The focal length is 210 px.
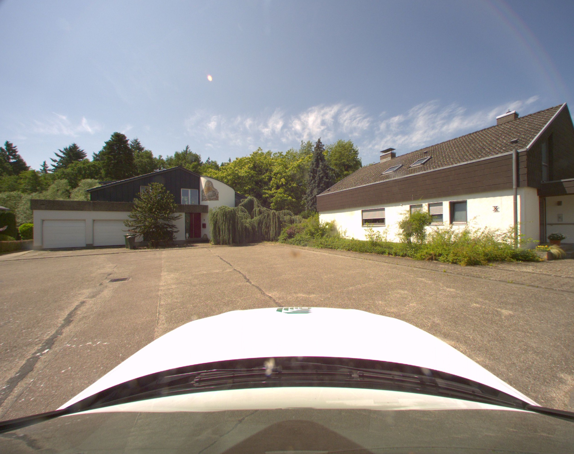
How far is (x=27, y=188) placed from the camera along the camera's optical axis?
59.5 meters

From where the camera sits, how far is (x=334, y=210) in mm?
18044

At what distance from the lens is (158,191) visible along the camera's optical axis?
17.3m

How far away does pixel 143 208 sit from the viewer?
1649 cm

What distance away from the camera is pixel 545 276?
5486 millimetres

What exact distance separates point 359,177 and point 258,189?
38.6 metres

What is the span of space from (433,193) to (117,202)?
73.3ft

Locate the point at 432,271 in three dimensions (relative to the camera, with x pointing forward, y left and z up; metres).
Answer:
(6.53, -4.30, -1.37)

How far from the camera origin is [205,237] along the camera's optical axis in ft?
69.0

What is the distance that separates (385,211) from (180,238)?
1736cm

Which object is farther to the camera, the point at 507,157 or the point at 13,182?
the point at 13,182

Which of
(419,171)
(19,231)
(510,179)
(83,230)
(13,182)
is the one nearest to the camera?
(510,179)

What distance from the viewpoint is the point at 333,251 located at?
475 inches

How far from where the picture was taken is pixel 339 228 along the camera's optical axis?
1749cm

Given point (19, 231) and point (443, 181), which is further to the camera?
point (19, 231)

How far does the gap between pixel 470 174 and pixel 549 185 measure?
2.65 m

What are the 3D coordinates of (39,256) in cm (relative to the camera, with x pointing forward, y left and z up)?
(1281, 1503, -183)

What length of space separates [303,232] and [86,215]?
16.9m

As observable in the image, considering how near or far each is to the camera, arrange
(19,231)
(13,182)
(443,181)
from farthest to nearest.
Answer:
(13,182) > (19,231) > (443,181)

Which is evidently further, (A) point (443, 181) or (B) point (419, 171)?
(B) point (419, 171)

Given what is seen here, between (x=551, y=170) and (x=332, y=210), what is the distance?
470 inches

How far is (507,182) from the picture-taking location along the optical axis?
8598 mm

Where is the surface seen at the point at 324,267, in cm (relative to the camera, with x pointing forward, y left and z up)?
(762, -120, -145)
